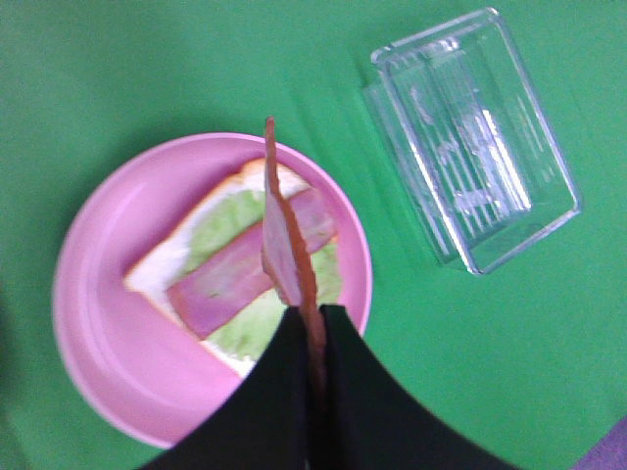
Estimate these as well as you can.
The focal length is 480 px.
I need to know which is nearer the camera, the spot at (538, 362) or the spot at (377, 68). the spot at (377, 68)
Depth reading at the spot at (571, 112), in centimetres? 49.9 cm
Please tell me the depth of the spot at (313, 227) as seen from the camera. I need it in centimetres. 34.7 cm
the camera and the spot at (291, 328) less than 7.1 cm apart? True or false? false
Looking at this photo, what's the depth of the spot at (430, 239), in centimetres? 41.8 cm
